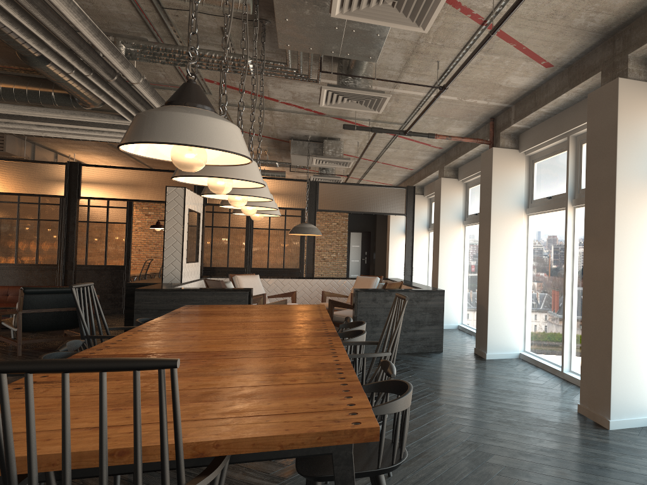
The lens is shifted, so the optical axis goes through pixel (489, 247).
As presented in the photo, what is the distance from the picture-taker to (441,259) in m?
9.27

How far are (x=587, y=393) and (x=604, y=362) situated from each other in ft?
1.26

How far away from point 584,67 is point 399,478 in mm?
3663

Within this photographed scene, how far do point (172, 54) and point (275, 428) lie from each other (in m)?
4.18

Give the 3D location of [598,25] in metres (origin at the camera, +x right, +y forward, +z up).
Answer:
(0.84, 4.09, 1.73)

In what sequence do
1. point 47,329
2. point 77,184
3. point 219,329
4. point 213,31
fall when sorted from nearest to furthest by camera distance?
1. point 219,329
2. point 213,31
3. point 47,329
4. point 77,184

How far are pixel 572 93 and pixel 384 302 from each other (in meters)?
3.51

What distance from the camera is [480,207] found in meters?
7.02

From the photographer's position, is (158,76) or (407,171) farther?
(407,171)

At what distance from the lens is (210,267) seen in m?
10.8

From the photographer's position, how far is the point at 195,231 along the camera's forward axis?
7.82 metres

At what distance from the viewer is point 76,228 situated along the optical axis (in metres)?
9.11

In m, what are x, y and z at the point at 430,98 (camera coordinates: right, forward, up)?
(-0.69, 6.08, 1.73)

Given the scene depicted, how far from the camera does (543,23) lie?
4077 millimetres

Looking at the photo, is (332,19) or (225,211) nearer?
(332,19)

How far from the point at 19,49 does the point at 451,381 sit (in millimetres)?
4548

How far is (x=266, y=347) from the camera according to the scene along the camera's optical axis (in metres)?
2.63

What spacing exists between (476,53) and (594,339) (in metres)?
2.38

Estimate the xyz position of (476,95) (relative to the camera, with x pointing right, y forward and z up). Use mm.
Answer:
(-165, 5942, 1721)

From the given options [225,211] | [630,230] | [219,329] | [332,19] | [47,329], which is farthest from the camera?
[225,211]

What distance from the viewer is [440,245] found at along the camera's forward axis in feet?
30.4

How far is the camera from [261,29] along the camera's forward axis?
4327 millimetres

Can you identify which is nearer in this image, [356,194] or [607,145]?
[607,145]
